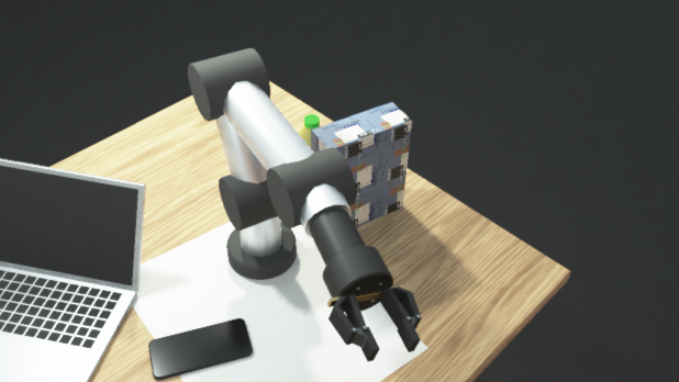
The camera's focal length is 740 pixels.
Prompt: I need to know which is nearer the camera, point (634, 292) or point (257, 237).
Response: point (257, 237)

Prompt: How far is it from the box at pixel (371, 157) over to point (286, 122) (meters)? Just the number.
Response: 0.2

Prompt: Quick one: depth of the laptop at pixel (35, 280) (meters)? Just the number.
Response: 1.3

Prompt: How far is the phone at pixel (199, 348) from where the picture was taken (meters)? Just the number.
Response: 1.2

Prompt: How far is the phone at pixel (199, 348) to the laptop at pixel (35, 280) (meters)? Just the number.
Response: 0.3

